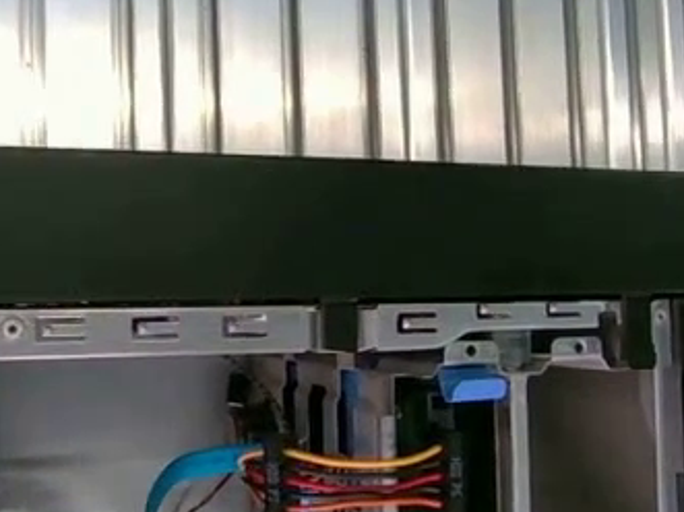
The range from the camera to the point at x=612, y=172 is 9 in.
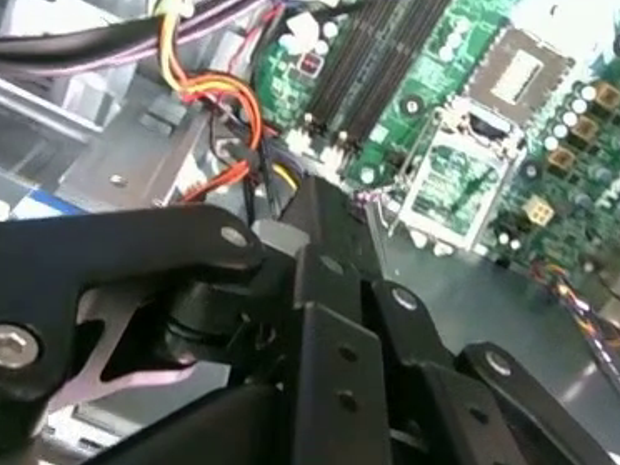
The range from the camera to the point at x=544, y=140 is 14 in.
